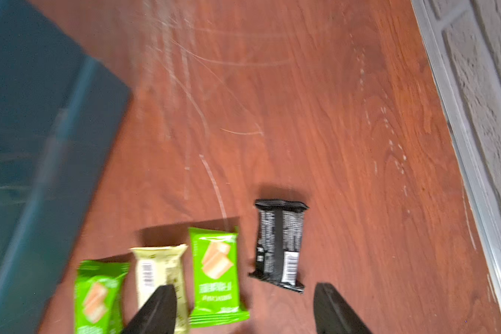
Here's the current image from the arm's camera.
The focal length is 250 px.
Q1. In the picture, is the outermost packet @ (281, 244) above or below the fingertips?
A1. above

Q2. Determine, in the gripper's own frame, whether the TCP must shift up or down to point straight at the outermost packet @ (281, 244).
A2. down

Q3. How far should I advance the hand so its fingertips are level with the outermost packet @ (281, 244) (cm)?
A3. 11.0 cm

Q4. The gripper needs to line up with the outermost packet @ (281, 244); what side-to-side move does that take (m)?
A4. right 0.028 m

